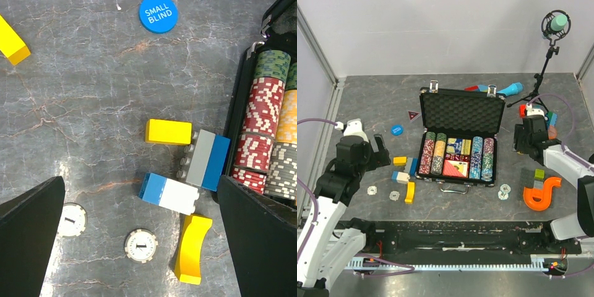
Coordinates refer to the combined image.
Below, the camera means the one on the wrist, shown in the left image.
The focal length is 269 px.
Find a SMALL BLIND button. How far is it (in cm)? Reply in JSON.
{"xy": [157, 15], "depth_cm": 33.9}
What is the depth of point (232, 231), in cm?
12.4
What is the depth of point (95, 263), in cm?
30.9
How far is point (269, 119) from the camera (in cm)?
30.5
